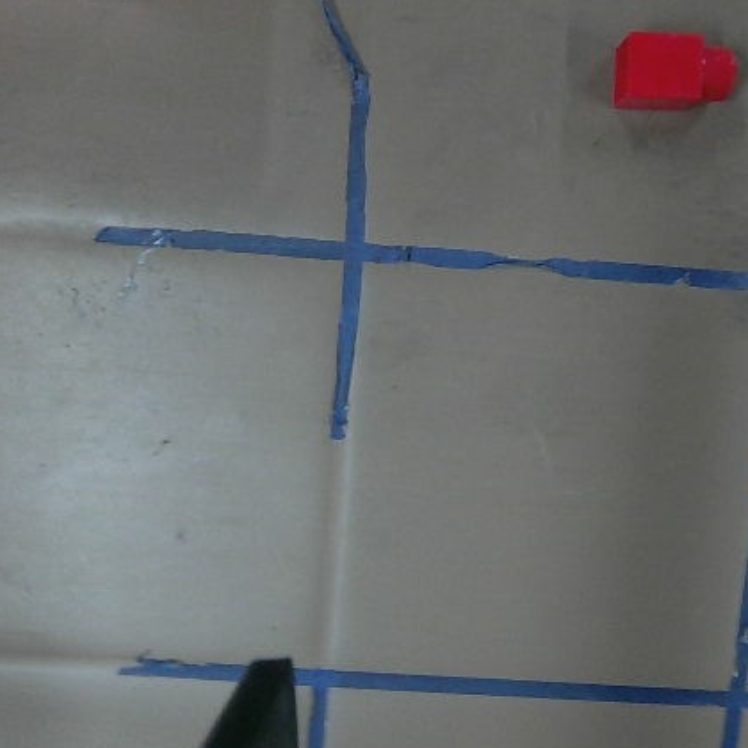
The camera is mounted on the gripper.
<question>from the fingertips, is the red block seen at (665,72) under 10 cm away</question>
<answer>no</answer>
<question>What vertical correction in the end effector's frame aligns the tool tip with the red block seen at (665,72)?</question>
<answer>up 18.0 cm</answer>
